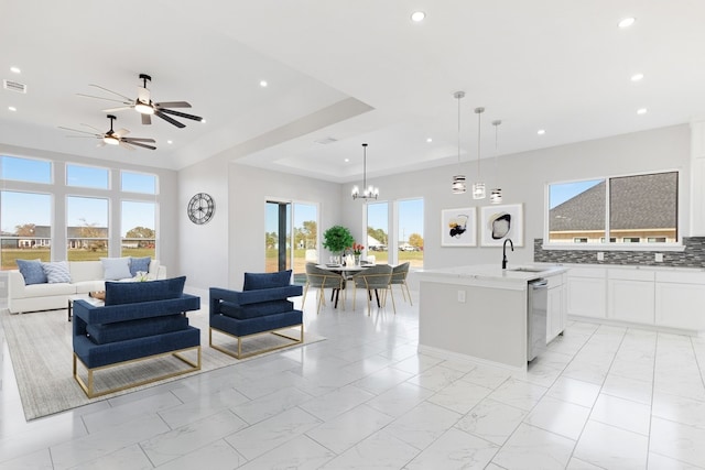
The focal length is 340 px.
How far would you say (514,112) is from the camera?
14.7 feet

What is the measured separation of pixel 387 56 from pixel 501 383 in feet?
10.3

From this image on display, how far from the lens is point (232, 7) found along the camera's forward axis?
2.49m

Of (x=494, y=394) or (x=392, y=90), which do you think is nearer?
(x=494, y=394)

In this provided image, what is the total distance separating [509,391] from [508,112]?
11.2 ft

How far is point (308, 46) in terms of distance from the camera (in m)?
3.01

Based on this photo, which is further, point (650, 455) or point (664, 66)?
point (664, 66)

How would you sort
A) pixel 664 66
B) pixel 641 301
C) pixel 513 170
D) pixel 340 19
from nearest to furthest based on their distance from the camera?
pixel 340 19, pixel 664 66, pixel 641 301, pixel 513 170

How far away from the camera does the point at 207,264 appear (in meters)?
7.59

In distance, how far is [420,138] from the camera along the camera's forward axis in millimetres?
6363

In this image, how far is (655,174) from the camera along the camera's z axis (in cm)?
514

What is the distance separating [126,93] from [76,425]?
4650 millimetres

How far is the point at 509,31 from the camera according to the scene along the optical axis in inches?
109

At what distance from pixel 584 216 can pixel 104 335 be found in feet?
22.2

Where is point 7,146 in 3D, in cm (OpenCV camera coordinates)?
(-679, -173, 676)

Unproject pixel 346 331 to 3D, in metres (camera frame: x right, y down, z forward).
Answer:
(-0.08, 1.33, 4.72)

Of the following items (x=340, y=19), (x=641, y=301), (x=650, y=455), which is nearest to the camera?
(x=650, y=455)

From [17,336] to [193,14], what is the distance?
4.70m

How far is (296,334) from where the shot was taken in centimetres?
455

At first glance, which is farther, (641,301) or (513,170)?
(513,170)

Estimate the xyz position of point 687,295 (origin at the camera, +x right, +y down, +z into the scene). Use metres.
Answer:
(4.44, 0.80, 4.54)

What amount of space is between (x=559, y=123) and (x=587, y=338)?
9.70ft

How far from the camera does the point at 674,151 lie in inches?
194
